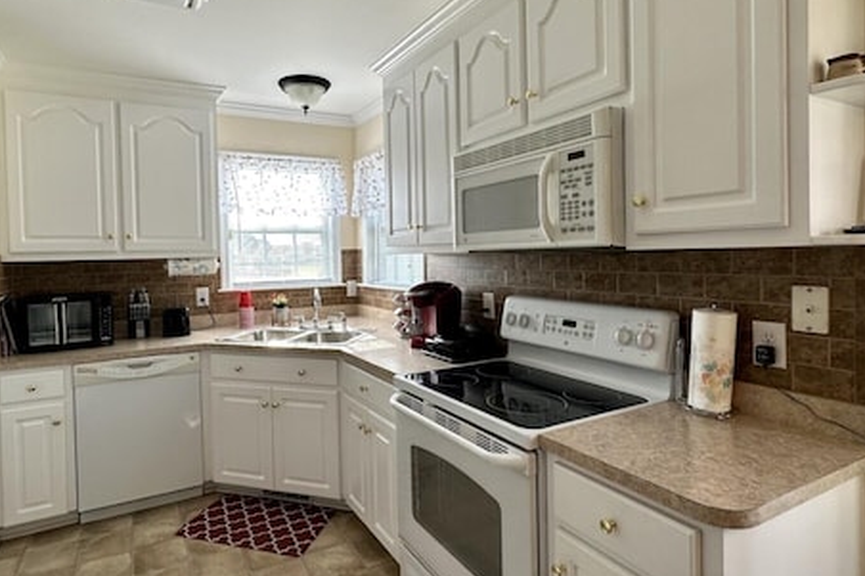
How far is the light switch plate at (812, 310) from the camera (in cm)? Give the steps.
Endpoints: (810, 285), (810, 334)
True span: about 12.4 cm
Span in pixels = 334 - 285 = 49 px
Focal length: about 510 px
Depth = focal length * true span / span in pixels = 510 * 12.4 / 49 = 129.1 cm
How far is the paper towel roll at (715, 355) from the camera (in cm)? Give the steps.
Endpoints: (714, 307), (709, 415)
True span: about 29.2 cm
Span in pixels = sqrt((714 - 709)^2 + (415 - 307)^2) = 108 px
Depth = focal length * true span / span in pixels = 510 * 29.2 / 108 = 137.9 cm
